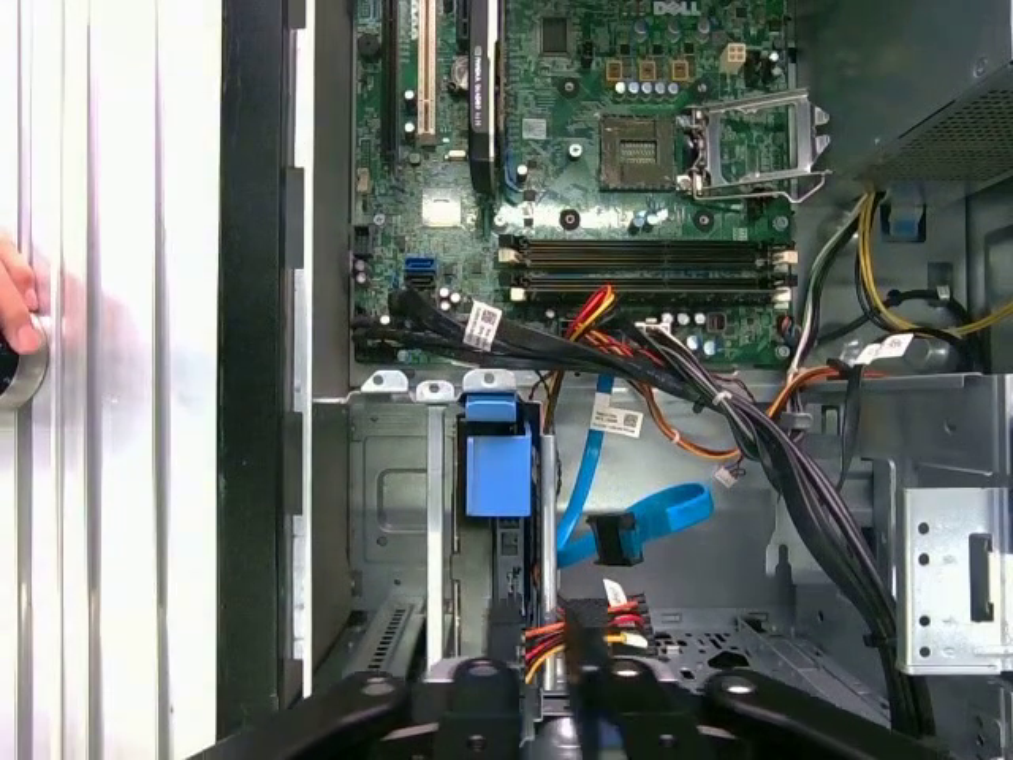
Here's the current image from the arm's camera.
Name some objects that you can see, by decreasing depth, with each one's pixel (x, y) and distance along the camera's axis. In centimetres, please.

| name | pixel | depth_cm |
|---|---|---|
| green motherboard | [595, 98] | 35.1 |
| black cable bundle | [815, 507] | 24.8 |

